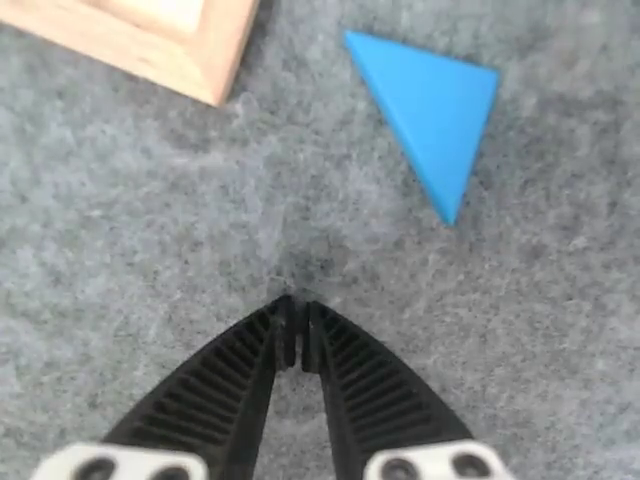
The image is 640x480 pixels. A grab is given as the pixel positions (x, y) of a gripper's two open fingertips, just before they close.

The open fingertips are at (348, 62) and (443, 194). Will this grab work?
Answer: No

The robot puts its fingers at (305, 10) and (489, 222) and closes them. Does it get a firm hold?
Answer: Yes

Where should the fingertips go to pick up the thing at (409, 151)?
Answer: [[348, 144], [525, 93]]

